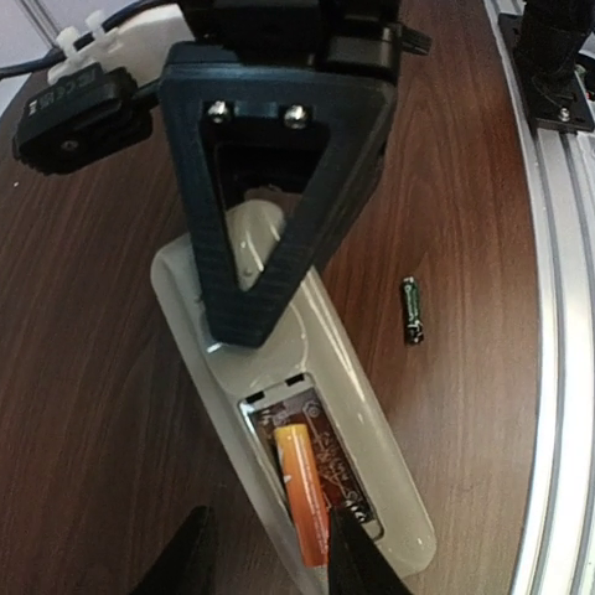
- Looking across the image horizontally, which side of the gripper fingers is the dark battery @ (409, 288) on?
[A] right
[B] left
- A
- Which direction in the image, down or up, should the dark battery @ (409, 288) be moved toward the orange battery @ (296, 455)?
[A] down
[B] up
- A
- Moving the dark battery @ (409, 288) toward the orange battery @ (296, 455): is that a move to the left or to the right in this view?
[A] right
[B] left
- B
- From where the camera sits, is the dark battery @ (409, 288) closer or farther than the orange battery @ (296, 455)?
[A] farther
[B] closer
- A
